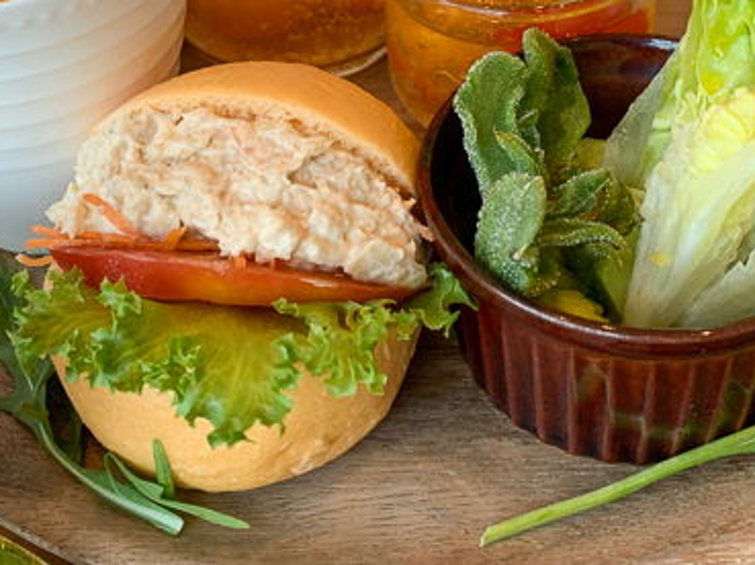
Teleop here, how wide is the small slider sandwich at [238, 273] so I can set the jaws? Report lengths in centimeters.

Approximately 7.6 cm

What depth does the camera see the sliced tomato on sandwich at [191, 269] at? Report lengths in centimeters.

Approximately 37.3 cm

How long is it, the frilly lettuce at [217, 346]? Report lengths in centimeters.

Approximately 8.5 cm

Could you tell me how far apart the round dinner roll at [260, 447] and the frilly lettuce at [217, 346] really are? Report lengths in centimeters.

Approximately 2.1 cm

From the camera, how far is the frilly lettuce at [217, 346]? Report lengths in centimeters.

Approximately 37.3 cm

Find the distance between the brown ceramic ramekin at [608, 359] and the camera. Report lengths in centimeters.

Approximately 36.8 cm

